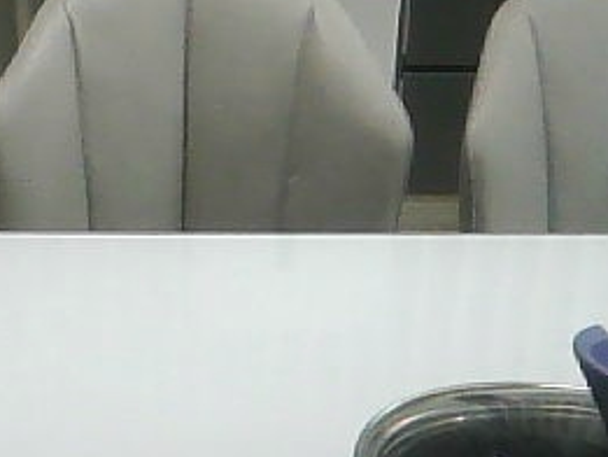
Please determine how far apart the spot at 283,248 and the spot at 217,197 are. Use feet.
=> Around 1.6 ft, point to point.
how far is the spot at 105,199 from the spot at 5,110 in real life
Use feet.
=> I get 0.5 ft.
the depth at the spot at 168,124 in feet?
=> I'd say 4.4 ft.
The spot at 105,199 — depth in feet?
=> Maybe 4.3 ft.
